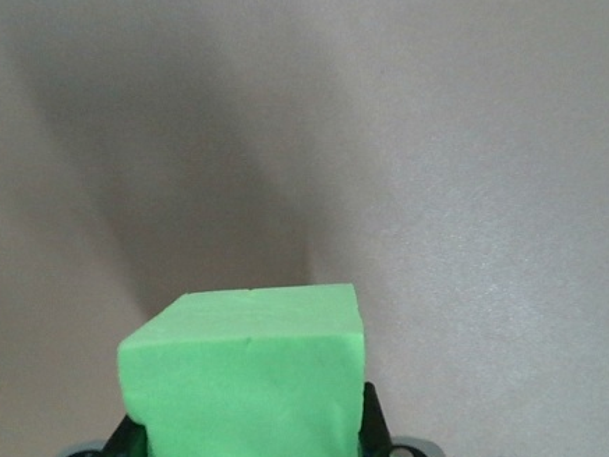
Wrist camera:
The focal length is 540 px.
camera depth of the green block at x=250, y=397 = 0.123 m
farther from lens, point x=357, y=390 or point x=512, y=266 = point x=512, y=266
the green block at x=250, y=397 to point x=209, y=199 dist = 0.120 m
point x=244, y=262 z distance from camera = 0.231 m
point x=209, y=199 z distance from camera = 0.229 m
sensor-to-point x=66, y=110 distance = 0.227 m
point x=381, y=261 distance from lens = 0.228 m
